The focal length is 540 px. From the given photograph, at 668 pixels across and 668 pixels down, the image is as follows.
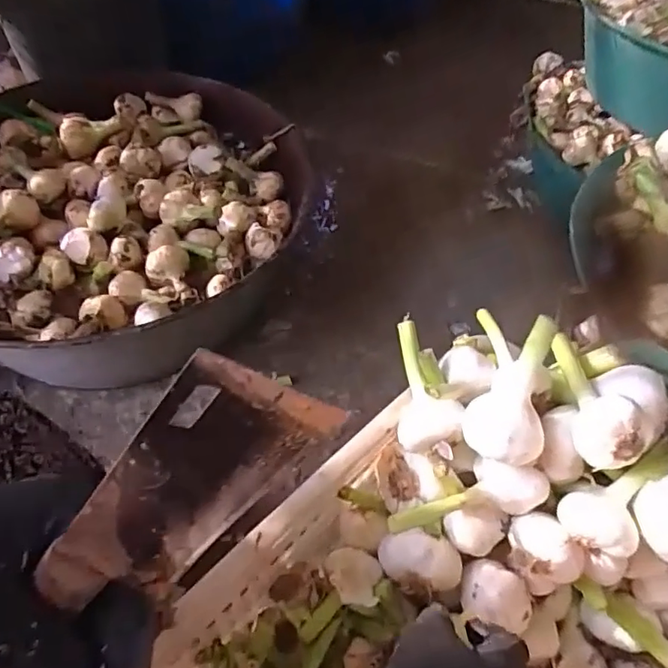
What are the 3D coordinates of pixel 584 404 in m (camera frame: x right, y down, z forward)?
(0.192, 0.054, 0.434)

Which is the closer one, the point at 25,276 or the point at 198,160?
the point at 25,276

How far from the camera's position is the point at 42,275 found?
0.734 metres

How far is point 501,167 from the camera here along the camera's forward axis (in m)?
1.160

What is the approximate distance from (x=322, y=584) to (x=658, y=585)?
0.289m

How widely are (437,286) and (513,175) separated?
0.380 metres

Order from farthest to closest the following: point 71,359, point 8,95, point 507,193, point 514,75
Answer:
point 514,75
point 507,193
point 8,95
point 71,359

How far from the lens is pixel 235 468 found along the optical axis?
6.86 inches

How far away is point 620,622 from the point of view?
50.7 cm

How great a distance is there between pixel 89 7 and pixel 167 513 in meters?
0.948

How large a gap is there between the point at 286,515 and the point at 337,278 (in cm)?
63.0

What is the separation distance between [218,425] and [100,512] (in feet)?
0.214

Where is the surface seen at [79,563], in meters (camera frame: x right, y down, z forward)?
(-0.098, 0.088, 0.210)

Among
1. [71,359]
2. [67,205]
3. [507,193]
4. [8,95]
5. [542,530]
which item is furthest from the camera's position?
[507,193]

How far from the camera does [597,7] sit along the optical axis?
0.829 meters

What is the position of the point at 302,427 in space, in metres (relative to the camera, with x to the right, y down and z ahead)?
(-0.009, 0.027, 0.162)

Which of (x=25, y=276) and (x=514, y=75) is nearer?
(x=25, y=276)

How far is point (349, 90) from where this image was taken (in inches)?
57.57

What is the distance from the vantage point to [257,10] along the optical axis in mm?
1067

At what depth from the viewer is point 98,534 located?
7.91 inches

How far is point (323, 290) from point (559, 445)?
594 mm

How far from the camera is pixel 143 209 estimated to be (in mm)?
813

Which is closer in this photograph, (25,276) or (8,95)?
(25,276)
